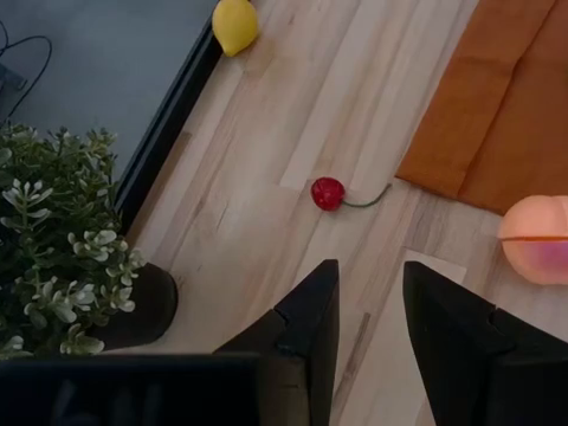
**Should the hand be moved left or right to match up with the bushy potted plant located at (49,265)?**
left

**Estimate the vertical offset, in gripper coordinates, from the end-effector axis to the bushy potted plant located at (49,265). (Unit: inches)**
down 1.1 in

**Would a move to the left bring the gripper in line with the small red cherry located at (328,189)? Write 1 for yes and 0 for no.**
1

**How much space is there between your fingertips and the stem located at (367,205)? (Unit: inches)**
7.3 in

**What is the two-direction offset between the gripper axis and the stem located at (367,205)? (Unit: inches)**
right 0.5 in, down 1.4 in

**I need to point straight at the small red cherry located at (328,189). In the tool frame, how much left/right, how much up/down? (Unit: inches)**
left 0.7 in, down 0.9 in

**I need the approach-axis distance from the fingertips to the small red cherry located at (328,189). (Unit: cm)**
17.9 cm

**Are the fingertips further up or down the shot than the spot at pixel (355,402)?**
up

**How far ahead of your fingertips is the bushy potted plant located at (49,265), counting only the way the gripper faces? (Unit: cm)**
6.2 cm

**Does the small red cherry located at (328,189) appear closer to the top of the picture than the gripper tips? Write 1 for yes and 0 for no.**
1

